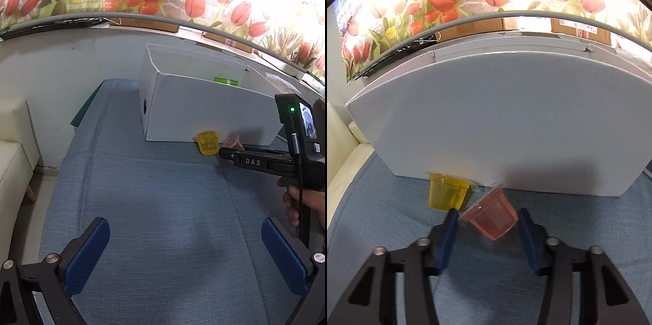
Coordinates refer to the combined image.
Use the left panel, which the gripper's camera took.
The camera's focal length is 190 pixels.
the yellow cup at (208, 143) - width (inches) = 1.5
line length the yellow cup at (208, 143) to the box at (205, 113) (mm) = 51
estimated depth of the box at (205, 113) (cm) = 28.2
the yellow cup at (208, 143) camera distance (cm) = 30.4
